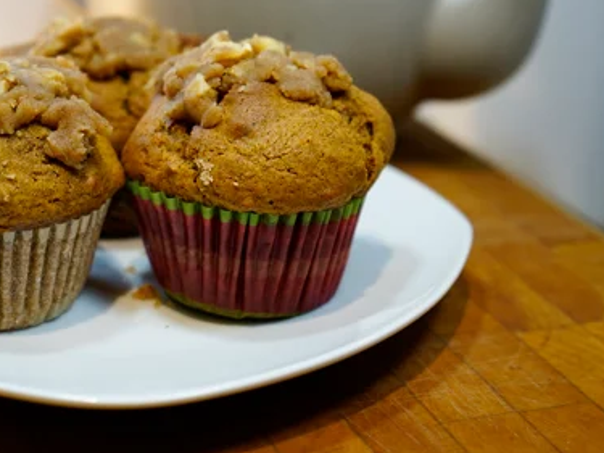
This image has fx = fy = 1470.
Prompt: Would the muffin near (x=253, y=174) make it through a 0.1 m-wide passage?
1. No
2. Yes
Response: 2

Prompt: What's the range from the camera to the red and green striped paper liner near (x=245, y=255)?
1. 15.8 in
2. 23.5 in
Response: 1

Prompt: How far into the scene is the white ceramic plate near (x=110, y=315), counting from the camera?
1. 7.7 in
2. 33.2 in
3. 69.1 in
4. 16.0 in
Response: 4

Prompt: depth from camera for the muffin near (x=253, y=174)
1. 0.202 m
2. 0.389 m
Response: 2

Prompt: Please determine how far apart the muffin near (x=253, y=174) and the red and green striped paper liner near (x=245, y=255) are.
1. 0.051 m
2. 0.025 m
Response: 2

